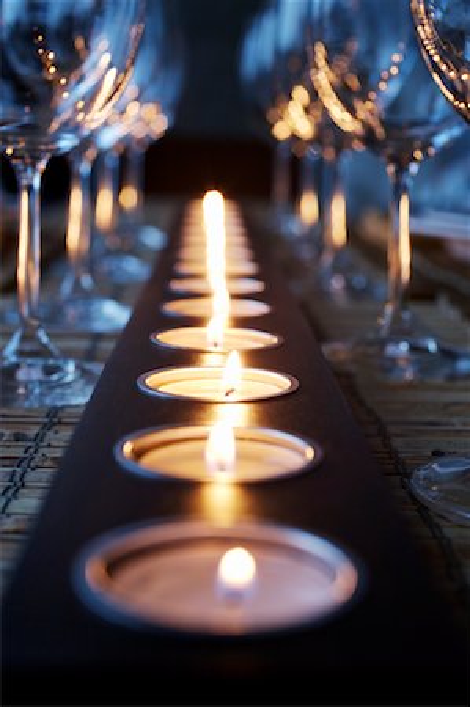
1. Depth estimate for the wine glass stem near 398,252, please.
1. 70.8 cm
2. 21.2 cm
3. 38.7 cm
1.
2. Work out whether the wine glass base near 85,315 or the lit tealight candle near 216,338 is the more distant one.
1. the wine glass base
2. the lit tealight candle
1.
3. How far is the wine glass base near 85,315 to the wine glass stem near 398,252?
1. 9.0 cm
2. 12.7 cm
2.
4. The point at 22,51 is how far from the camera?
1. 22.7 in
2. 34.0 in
1.
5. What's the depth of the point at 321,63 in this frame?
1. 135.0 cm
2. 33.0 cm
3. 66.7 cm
3.
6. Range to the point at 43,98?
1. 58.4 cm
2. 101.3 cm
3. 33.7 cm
1.
